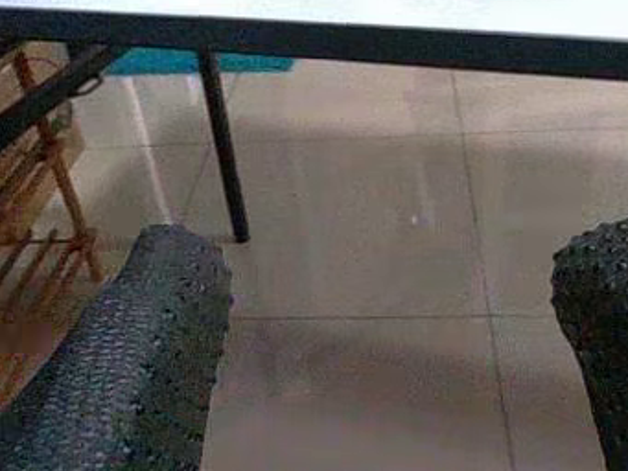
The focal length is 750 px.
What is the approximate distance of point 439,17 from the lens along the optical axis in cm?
29.3

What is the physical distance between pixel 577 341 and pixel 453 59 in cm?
21.2

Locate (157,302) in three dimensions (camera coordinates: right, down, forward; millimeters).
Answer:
(-17, 7, 79)

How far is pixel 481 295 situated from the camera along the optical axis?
1088 mm

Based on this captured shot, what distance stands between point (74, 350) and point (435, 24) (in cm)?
24.6

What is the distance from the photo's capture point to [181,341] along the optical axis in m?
0.079

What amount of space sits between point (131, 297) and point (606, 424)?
0.057m

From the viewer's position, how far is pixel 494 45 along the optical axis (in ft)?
0.925

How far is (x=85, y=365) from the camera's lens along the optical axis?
6.9 cm

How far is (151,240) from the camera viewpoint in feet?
0.318

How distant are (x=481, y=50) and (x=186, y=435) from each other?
0.785ft

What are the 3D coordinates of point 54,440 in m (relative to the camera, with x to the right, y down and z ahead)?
(-0.021, 0.017, 0.062)

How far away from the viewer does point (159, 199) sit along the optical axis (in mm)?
1409

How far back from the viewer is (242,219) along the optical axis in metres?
1.238

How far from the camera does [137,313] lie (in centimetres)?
7.6

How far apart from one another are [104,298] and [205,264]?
1.8cm

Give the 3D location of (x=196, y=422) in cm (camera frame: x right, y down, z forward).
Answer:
(-1.3, 2.1, 8.4)
